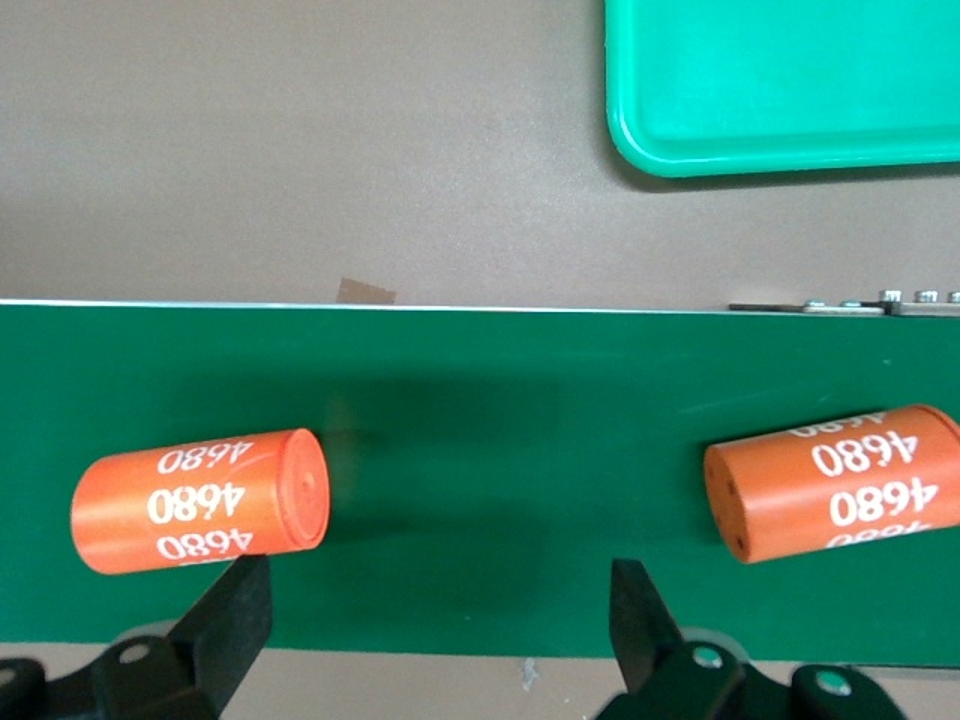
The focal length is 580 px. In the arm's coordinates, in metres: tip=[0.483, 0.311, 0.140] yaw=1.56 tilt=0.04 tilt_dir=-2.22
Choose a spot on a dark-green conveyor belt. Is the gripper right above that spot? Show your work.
Dark-green conveyor belt: pixel (495, 434)
Where the gripper would land: (461, 489)
Gap right in the image: about 0.014 m
Gap up in the image: about 0.023 m
Image right, in the arm's axes = (cos(yaw), sin(yaw)) = (cos(1.56), sin(1.56)) = (0.011, 1.000)
Image up, in the arm's axes = (-sin(yaw), cos(yaw)) = (-1.000, 0.011)
Move = gap right * image right + gap up * image up = 0.014 * (0.011, 1.000) + 0.023 * (-1.000, 0.011) = (-0.023, 0.014) m
Goal = tip + move = (0.483, 0.311) + (-0.023, 0.014) = (0.460, 0.325) m
Distance to move = sqrt((-0.023)^2 + 0.014^2) = 0.027 m
Lined up (within 0.02 m)? 0.027 >= 0.02, so no
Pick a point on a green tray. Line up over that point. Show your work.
Green tray: pixel (782, 92)
Where the gripper would land: (461, 489)
Gap right in the image: about 0.157 m
Gap up in the image: about 0.179 m
Image right, in the arm's axes = (cos(yaw), sin(yaw)) = (cos(1.56), sin(1.56)) = (0.011, 1.000)
Image up, in the arm's axes = (-sin(yaw), cos(yaw)) = (-1.000, 0.011)
Move = gap right * image right + gap up * image up = 0.157 * (0.011, 1.000) + 0.179 * (-1.000, 0.011) = (-0.177, 0.159) m
Goal = tip + move = (0.483, 0.311) + (-0.177, 0.159) = (0.306, 0.470) m
Distance to move = sqrt((-0.177)^2 + 0.159^2) = 0.238 m
Lined up already (within 0.02 m)? 0.238 >= 0.02, so no
